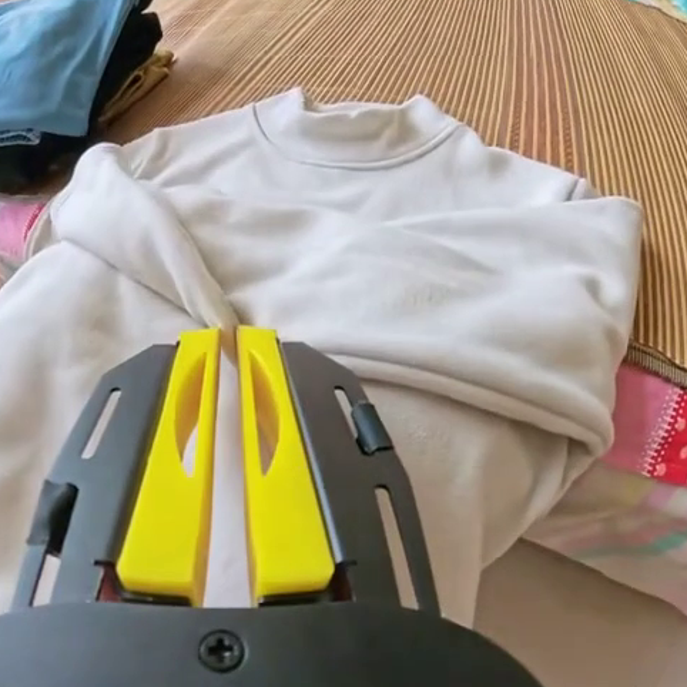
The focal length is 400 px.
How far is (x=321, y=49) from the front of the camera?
0.508 meters

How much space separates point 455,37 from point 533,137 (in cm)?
26.5

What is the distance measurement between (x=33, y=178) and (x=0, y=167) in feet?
0.186

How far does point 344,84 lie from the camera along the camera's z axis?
44.8 cm

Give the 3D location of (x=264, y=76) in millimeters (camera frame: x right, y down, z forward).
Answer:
(-88, -378, 487)

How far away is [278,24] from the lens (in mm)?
576

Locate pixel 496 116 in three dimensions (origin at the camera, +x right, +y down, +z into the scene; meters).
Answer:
(0.186, -0.245, 0.404)

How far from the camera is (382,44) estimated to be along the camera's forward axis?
1.637 feet

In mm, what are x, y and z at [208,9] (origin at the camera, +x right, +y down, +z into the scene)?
(-246, -778, 697)

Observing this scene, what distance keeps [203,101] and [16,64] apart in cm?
27.5

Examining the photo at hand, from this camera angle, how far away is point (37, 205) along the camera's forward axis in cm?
43.2

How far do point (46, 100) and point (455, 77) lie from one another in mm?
516

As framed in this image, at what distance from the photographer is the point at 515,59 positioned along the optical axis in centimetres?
46.6

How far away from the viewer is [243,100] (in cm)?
46.1

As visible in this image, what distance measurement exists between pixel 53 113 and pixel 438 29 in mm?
570

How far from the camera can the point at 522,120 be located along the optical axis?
395 millimetres

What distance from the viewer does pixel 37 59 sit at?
0.339 m
